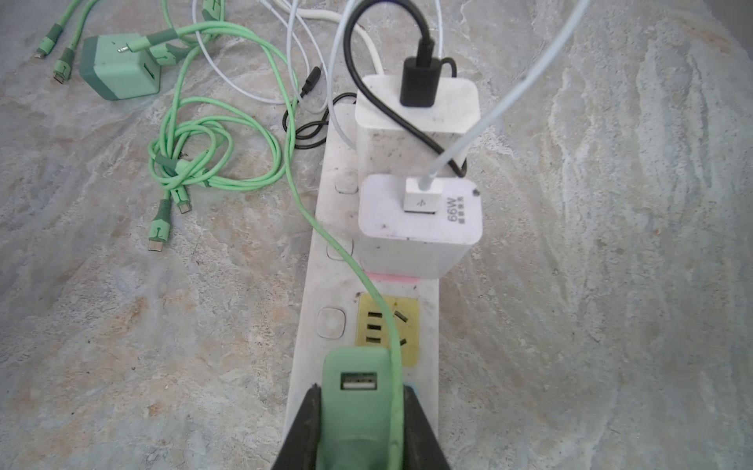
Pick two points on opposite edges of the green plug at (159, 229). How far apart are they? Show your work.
Physical size ≈ 3.8 cm
Edge pixels: (155, 250), (166, 198)
Size in the image = √((166 - 155)² + (250 - 198)²) = 53 px
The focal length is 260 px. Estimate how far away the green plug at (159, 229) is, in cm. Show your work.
Depth = focal length · physical size / size in the image = 260 · 3.8 / 53 = 18.6 cm
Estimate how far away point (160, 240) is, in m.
0.187
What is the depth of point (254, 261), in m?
0.189
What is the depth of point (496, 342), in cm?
17.2
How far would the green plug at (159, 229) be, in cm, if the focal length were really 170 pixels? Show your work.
Depth = focal length · physical size / size in the image = 170 · 3.8 / 53 = 12.2 cm
